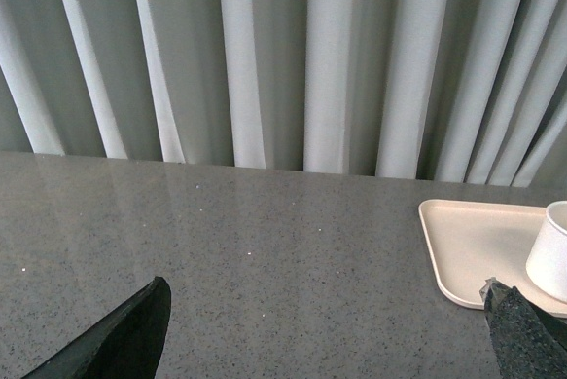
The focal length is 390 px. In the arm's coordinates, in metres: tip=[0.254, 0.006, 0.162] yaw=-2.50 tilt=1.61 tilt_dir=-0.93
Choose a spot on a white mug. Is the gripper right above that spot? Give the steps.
White mug: at (563, 265)
Spot straight below the gripper: below the image
Error right in the image ≈ 0.283 m
Error up in the image ≈ 0.249 m
Image right, in the arm's axes = (cos(yaw), sin(yaw)) = (cos(-2.50), sin(-2.50)) = (-0.801, -0.598)
Image up, in the arm's axes = (-sin(yaw), cos(yaw)) = (0.598, -0.801)
Move = error right · image right + error up · image up = 0.283 · (-0.801, -0.598) + 0.249 · (0.598, -0.801) = (-0.078, -0.369) m
New position = tip + move = (0.254, 0.006) + (-0.078, -0.369) = (0.176, -0.363) m
Length of the move = √((-0.078)² + (-0.369)²) = 0.377 m
Lined up (within 0.02 m)? 0.377 ≥ 0.02, so no
